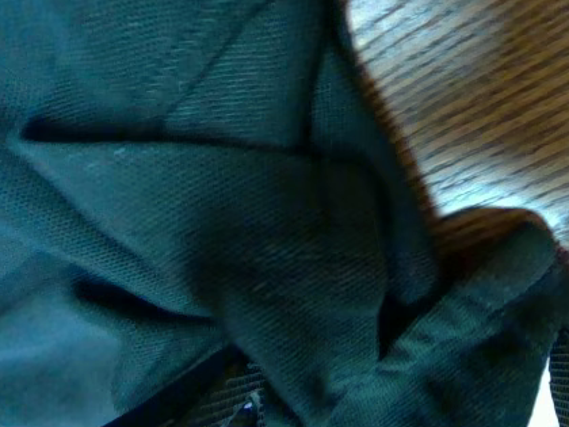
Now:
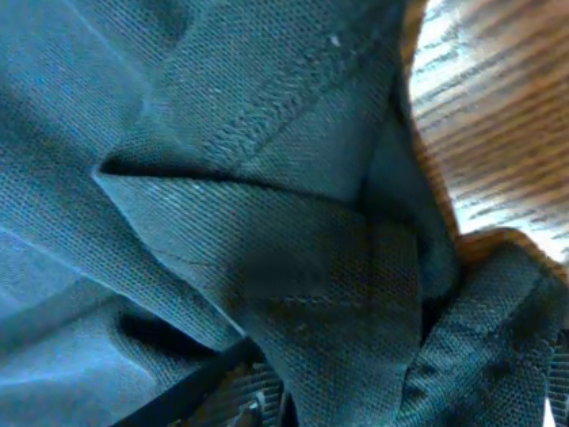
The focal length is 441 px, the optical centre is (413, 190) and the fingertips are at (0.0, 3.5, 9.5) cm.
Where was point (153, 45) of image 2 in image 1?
out of view
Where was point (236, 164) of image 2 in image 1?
[168, 110]
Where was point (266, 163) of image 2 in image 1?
[199, 106]
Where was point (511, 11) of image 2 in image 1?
out of view
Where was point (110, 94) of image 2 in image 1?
[23, 39]
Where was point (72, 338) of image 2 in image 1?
[33, 309]
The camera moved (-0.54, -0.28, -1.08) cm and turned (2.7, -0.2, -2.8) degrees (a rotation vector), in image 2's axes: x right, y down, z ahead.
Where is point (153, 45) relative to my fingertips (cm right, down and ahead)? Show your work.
Match in image 1: out of view, so can't triangulate
Depth by eye ~ 7.9 cm
Right of the camera = (x - centre x) * depth / focal length = (153 - 413) * 7.9 / 441 = -4.7 cm
Down from the camera = (y - centre y) * depth / focal length = (45 - 190) * 7.9 / 441 = -2.6 cm
Offset = (right, down, depth) - fingertips = (-4.7, -2.6, 7.9) - (0.0, 3.5, 9.5) = (-4.7, -6.1, -1.6) cm
Would closing now pinch that exact spot? no
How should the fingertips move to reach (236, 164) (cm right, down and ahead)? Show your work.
Match in image 1: (168, 110)
Lens distortion: small
Corrected for the turn = (168, 110) rotated by (-2.7, 0.2, 2.8) degrees = (176, 120)
Parallax in x = 176 - 236 = -60 px
Pixels from centre = 176 - 413 = -237 px
Depth = (focal length * move right - pixels from centre * move ahead) / parallax = (441 * (-0.54) - (-237) * (-1.08)) / (-60) = (-238.14 - 255.96) / (-60) = -494.1 / (-60) = 8.2 cm
Right of the camera = (x - centre x) * depth / focal length = (236 - 413) * 8.2 / 441 = -3.3 cm
Down from the camera = (y - centre y) * depth / focal length = (164 - 190) * 8.2 / 441 = -0.5 cm
Offset = (right, down, depth) - fingertips = (-3.3, -0.5, 8.2) - (0.0, 3.5, 9.5) = (-3.3, -4.0, -1.3) cm
Would closing now pinch that exact spot? no
